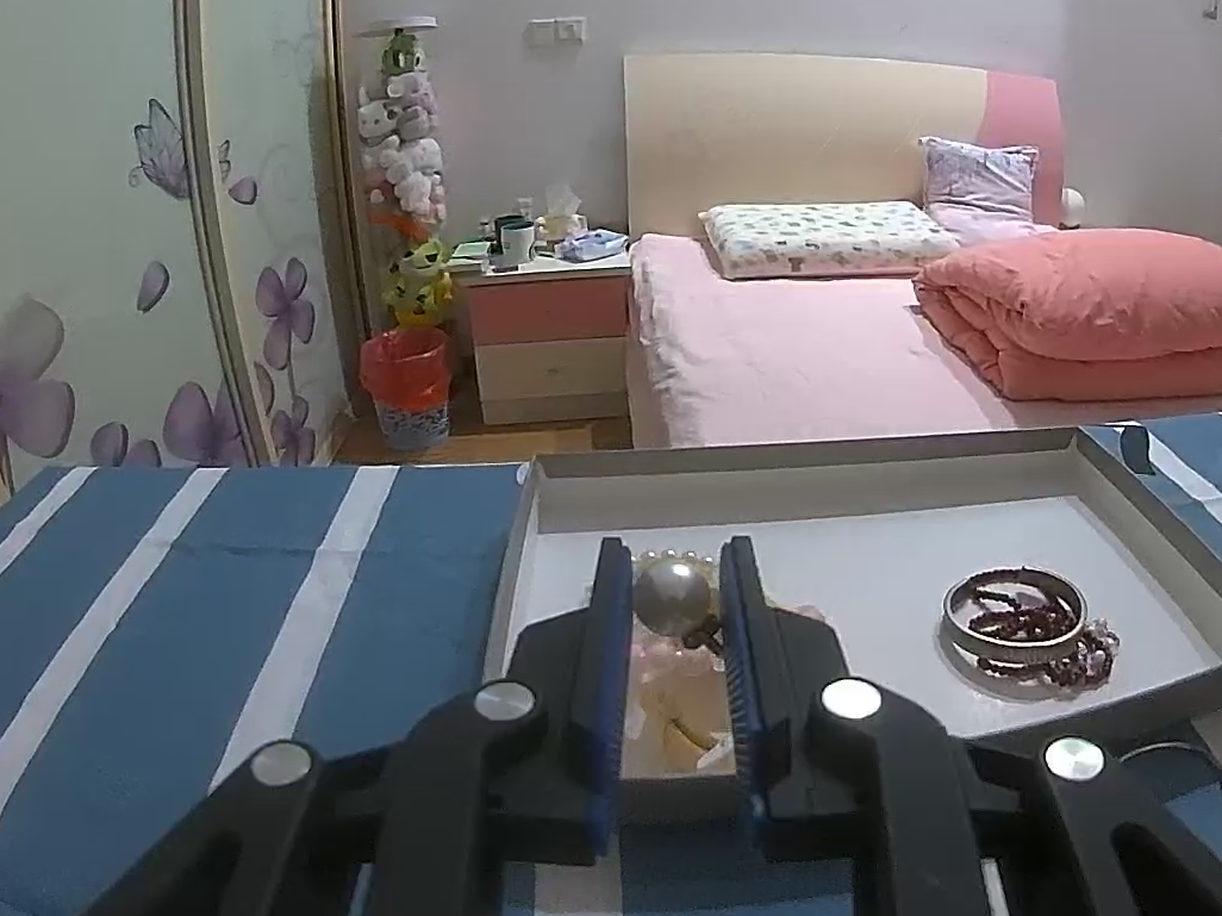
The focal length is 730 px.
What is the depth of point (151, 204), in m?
1.067
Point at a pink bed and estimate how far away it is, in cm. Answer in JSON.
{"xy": [799, 356], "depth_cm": 139.3}
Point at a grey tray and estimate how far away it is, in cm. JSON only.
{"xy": [1192, 548], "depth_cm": 29.1}
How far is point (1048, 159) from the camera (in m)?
2.191
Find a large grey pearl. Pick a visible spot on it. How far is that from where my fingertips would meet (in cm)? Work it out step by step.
Where the fingertips would meet: at (675, 572), depth ≈ 13.1 cm
Large grey pearl: at (674, 602), depth ≈ 11.4 cm
Forward = object depth - fingertip depth = 11.4 - 13.1 = -1.7 cm
Right of the fingertips ≈ 0.0 cm
Down from the fingertips ≈ 0.0 cm
Total distance = √(forward² + right² + down²) = √((-1.7)² + 0.0² + 0.0²) = 1.7 cm
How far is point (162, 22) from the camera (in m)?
1.019
